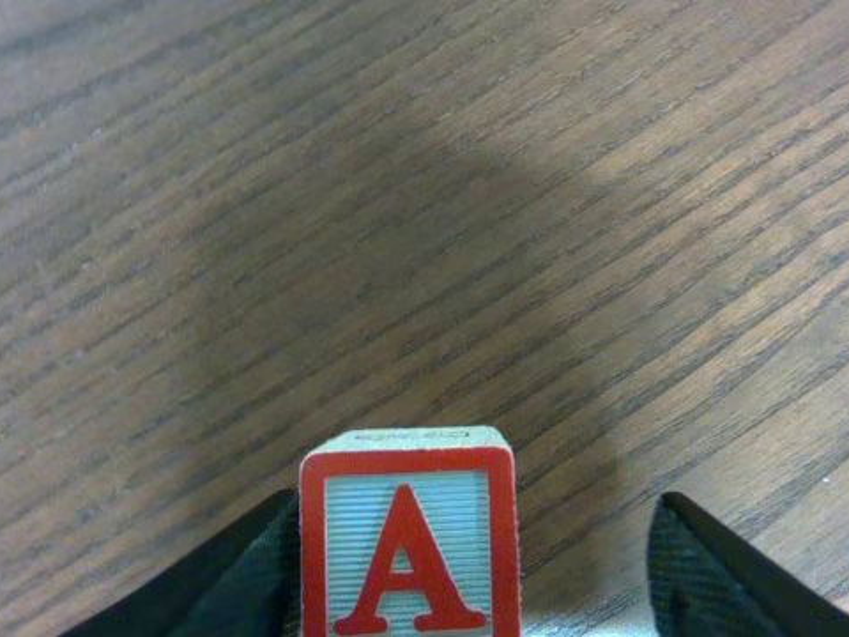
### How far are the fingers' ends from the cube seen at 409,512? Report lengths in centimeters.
1.9 cm

